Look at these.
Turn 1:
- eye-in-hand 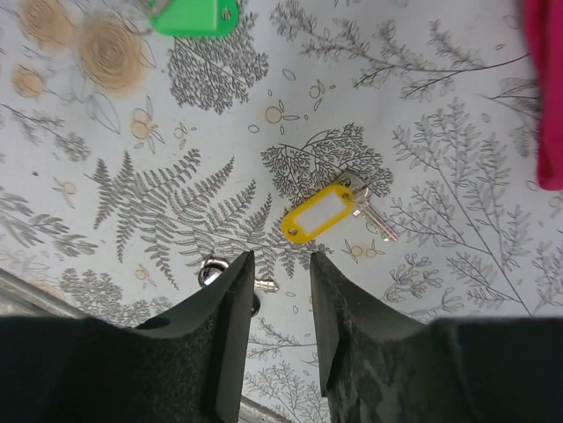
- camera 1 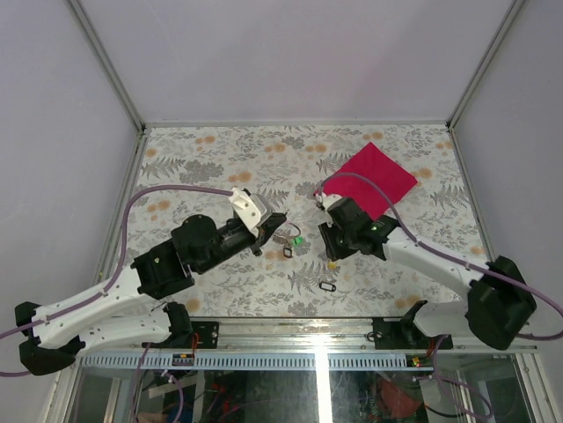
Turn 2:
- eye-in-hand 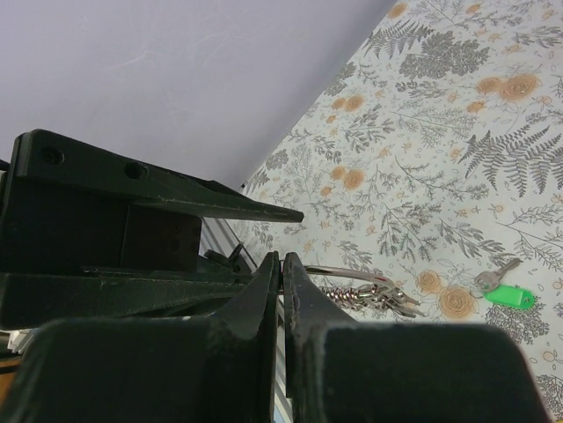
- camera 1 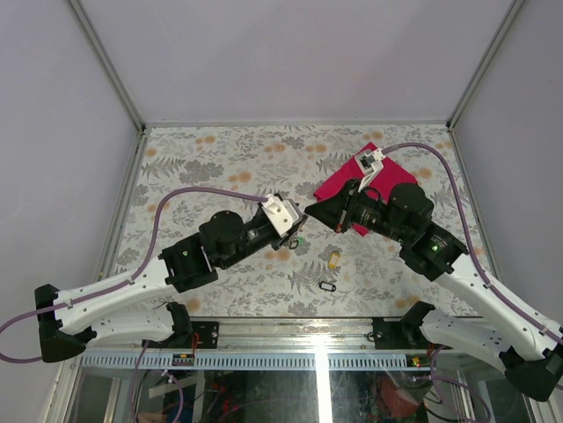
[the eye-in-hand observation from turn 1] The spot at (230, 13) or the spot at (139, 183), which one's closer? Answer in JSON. {"result": "spot at (230, 13)"}
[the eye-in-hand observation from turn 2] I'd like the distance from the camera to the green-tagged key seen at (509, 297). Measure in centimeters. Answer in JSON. {"result_cm": 36.7}
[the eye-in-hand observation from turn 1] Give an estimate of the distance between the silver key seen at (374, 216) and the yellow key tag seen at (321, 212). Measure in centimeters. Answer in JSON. {"result_cm": 3.1}
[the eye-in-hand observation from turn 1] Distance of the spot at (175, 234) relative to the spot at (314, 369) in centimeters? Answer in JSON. {"result_cm": 13.8}
